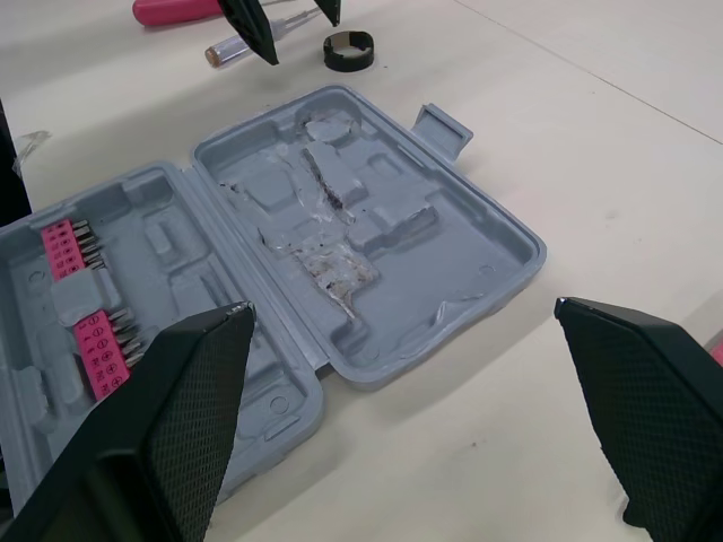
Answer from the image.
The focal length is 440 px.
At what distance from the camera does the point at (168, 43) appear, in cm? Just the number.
40.8

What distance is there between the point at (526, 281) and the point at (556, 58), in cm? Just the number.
23.7

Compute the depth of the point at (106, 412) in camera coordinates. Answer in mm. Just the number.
61

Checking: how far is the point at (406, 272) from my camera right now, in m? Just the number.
0.232

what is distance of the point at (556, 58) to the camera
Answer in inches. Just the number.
13.9

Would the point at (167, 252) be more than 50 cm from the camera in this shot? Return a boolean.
False

